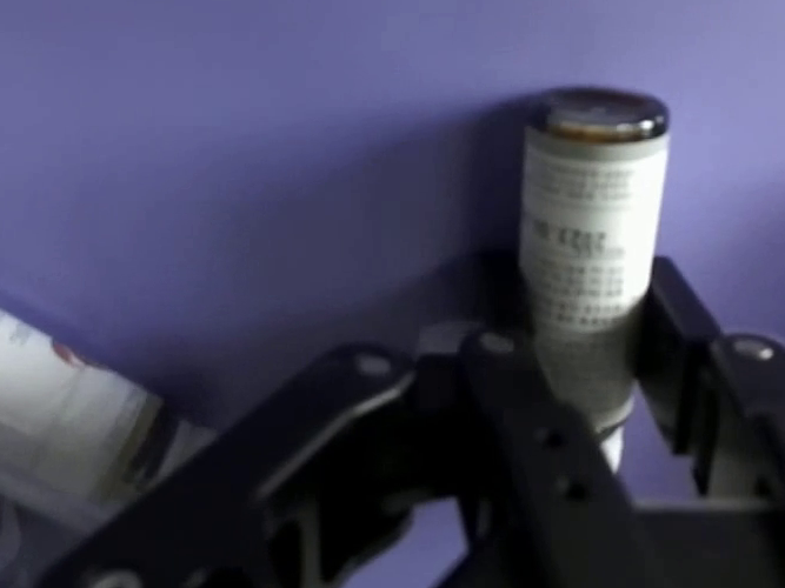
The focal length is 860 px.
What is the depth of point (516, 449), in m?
0.095
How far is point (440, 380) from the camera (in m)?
0.127
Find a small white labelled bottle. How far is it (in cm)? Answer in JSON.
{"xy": [591, 215], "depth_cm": 14.5}
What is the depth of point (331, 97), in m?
0.157
